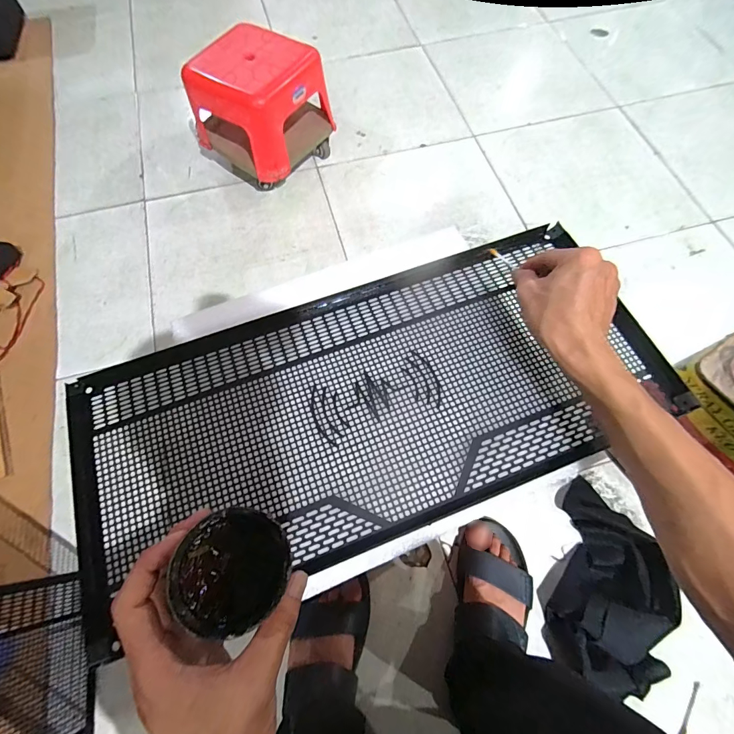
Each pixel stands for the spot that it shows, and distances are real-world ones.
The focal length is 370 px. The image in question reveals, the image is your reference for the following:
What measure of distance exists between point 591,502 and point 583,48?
118.6 cm

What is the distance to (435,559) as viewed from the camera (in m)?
0.564

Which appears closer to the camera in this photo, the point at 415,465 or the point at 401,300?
the point at 415,465

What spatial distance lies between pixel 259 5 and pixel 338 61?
0.390 metres

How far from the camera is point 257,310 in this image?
0.397m

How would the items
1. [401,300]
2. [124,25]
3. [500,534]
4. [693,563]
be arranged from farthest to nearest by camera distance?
[124,25] > [500,534] > [401,300] > [693,563]

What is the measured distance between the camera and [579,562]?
1.784ft

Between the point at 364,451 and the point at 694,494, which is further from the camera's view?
the point at 364,451

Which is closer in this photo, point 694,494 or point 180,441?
point 694,494

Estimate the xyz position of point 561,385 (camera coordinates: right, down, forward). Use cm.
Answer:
(18.7, 1.8, 36.0)

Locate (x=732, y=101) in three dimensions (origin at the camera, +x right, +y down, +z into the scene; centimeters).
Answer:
(90.7, -65.9, 94.0)

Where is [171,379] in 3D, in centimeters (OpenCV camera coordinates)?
(-19.3, 1.3, 36.5)

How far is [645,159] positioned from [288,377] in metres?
1.017

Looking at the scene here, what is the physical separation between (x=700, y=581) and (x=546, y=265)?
0.267 metres

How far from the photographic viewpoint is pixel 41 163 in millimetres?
874

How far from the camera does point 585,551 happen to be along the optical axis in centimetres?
55.3

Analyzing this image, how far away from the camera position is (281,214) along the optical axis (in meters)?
0.824

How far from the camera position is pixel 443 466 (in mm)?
332

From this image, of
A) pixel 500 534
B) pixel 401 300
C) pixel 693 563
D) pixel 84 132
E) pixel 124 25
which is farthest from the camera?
pixel 124 25

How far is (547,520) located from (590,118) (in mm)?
962

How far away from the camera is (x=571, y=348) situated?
1.016 feet

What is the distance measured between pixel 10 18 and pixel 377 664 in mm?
1743

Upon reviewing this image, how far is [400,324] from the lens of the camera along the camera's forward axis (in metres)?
0.388
